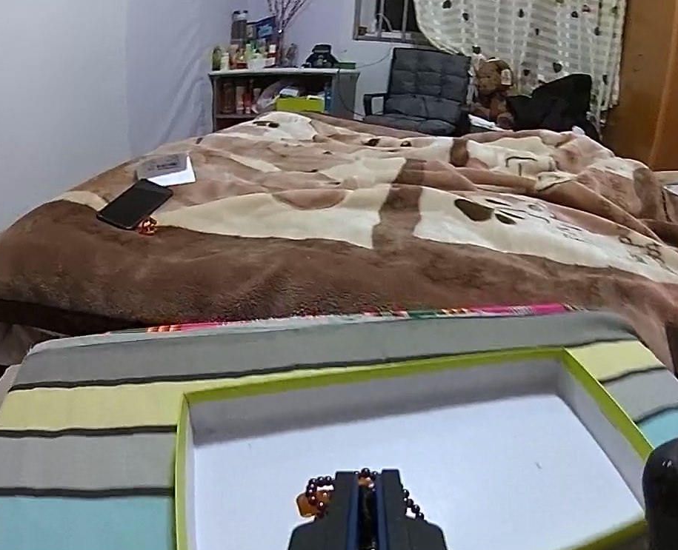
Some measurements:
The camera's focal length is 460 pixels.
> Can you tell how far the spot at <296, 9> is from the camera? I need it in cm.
244.4 centimeters
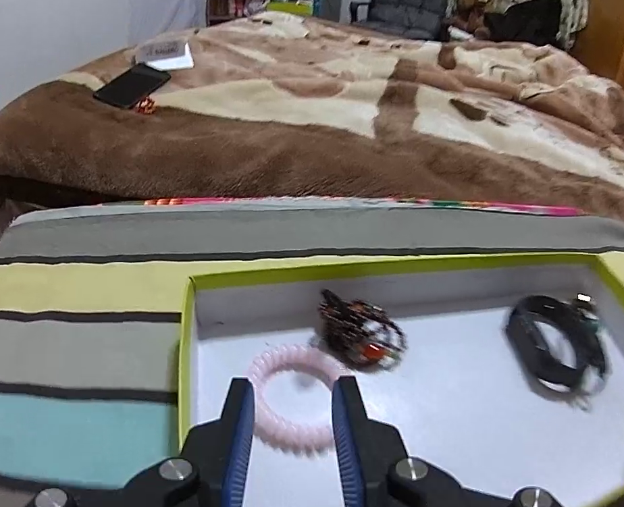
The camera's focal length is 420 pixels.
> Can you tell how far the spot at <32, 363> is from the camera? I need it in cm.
17.7 centimeters
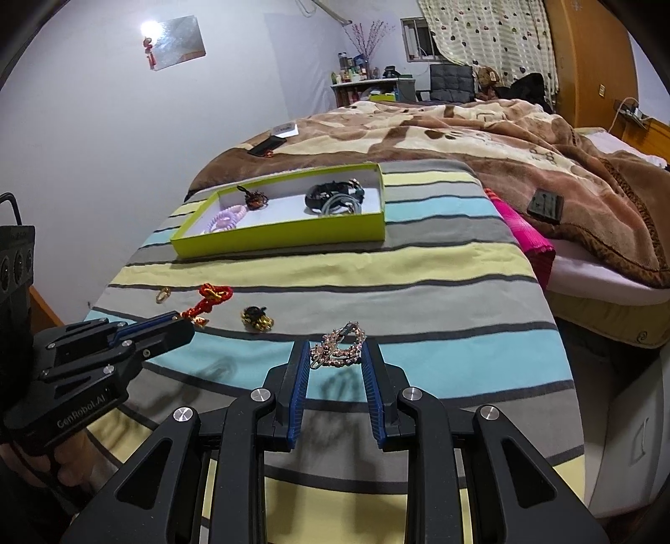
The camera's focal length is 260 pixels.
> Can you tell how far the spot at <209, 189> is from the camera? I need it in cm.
51.7 centimeters
